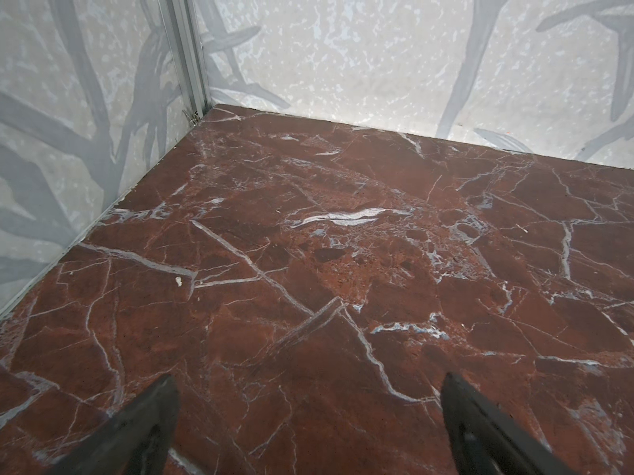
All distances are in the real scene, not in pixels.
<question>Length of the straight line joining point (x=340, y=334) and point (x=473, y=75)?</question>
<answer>37.5 cm</answer>
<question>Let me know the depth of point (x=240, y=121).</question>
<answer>37.3 cm</answer>
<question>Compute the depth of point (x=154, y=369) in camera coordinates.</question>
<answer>16.3 cm</answer>
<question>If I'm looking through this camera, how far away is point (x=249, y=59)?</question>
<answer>39.0 cm</answer>
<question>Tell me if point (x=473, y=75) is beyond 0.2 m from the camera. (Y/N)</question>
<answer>Y</answer>
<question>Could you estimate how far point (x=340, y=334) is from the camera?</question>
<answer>18.8 cm</answer>
